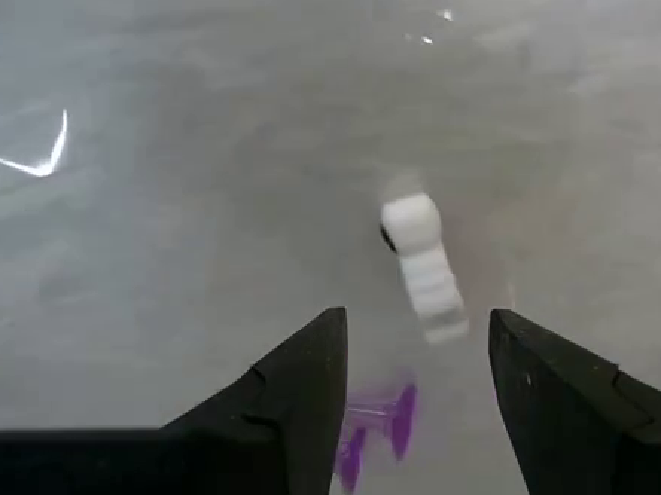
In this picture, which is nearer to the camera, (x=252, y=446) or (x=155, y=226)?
(x=252, y=446)

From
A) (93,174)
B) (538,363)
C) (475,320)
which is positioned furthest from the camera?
(475,320)

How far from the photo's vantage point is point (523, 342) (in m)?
0.084

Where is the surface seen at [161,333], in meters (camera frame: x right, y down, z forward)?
(-0.042, 0.022, 0.126)

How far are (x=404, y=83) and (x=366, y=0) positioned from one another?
0.056 ft

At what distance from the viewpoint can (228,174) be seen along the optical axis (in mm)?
106

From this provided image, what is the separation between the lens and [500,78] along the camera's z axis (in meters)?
0.096

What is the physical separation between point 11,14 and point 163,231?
48mm

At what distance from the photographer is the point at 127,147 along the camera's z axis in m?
0.102

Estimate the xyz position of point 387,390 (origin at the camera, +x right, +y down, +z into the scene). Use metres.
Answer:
(0.017, 0.041, 0.138)

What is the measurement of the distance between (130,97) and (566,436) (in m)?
0.098

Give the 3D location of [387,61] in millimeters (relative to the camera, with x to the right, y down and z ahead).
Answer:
(12, -37, 95)

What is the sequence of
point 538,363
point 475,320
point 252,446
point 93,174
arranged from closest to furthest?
1. point 252,446
2. point 538,363
3. point 93,174
4. point 475,320

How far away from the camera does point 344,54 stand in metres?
0.094

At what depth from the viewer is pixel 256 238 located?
0.113 m

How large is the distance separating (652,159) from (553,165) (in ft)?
0.080

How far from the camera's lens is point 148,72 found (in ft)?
0.313

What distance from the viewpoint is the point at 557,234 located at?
0.376 feet

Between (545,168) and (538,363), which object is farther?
(545,168)

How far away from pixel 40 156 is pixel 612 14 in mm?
119

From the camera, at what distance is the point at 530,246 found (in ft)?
0.380

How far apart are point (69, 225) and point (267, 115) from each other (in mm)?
51

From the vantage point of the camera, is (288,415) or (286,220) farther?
(286,220)
